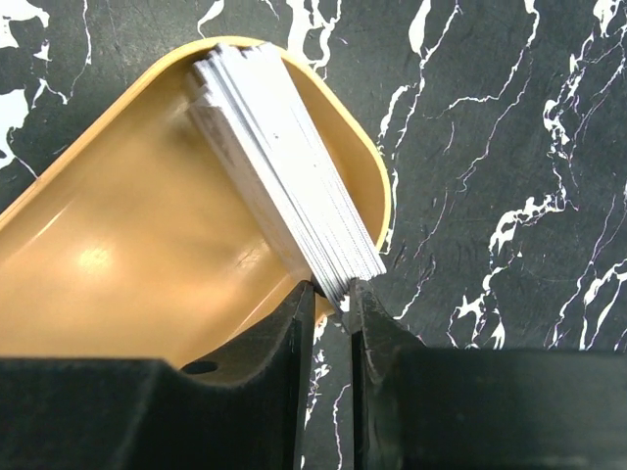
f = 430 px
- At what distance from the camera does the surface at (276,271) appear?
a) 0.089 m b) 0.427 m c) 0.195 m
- c) 0.195 m
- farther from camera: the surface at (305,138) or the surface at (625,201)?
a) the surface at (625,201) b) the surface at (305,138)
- a) the surface at (625,201)
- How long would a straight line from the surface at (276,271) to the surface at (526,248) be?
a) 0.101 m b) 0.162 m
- b) 0.162 m
